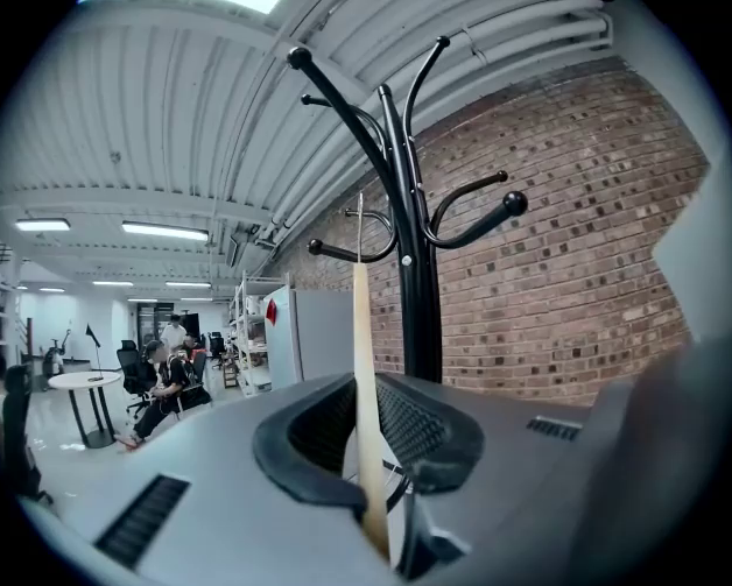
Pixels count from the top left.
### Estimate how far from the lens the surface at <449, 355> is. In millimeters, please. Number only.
917

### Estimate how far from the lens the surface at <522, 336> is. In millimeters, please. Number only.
661

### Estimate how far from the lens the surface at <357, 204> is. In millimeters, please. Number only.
1551

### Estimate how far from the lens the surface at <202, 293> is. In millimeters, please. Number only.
3623

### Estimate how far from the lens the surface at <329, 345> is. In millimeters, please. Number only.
1135

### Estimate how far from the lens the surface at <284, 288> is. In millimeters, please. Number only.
1019

